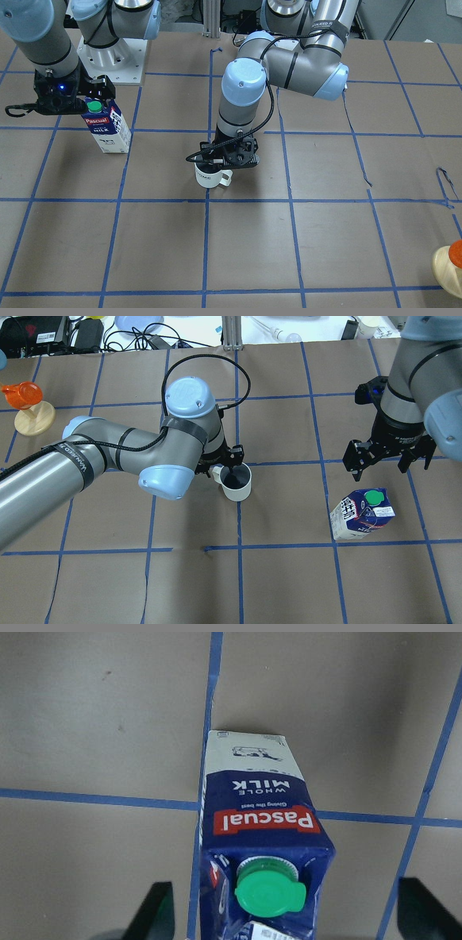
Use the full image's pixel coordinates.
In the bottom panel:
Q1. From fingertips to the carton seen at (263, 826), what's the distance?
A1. Roughly 4.6 cm

